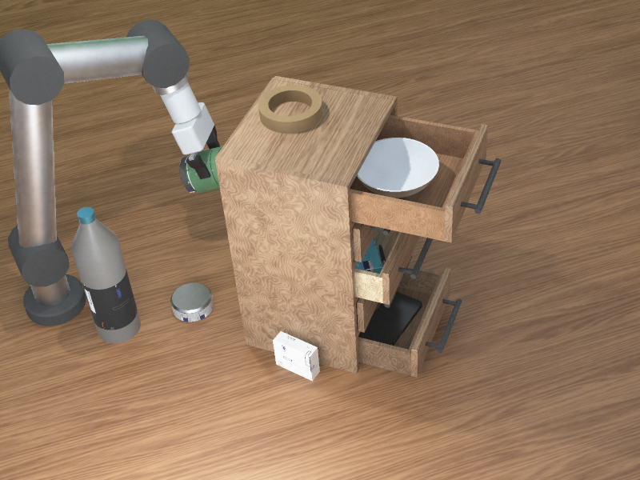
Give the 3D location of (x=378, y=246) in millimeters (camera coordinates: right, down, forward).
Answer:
(109, 11, 1879)

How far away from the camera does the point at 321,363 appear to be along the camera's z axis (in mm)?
1930

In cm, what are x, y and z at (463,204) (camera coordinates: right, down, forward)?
(23.2, -5.7, 161.8)

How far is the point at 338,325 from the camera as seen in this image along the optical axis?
6.010ft

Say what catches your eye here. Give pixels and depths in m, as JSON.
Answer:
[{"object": "phone", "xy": [392, 319], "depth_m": 1.974}, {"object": "bowl", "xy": [398, 167], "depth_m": 1.750}]

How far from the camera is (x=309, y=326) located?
1.866 meters

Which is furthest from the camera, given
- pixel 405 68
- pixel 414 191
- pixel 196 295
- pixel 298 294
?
pixel 405 68

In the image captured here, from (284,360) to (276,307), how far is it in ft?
0.374

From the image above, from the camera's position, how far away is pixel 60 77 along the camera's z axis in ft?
5.641

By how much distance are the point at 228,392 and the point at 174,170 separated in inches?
27.49

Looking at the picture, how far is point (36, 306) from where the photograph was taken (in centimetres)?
204.2

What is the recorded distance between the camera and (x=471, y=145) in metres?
1.694

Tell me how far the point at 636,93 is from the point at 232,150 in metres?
1.271

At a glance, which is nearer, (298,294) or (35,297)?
(298,294)

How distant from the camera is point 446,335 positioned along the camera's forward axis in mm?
1892

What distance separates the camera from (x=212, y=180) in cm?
203.3

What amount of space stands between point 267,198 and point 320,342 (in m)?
0.347

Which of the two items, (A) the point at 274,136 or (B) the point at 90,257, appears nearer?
(A) the point at 274,136
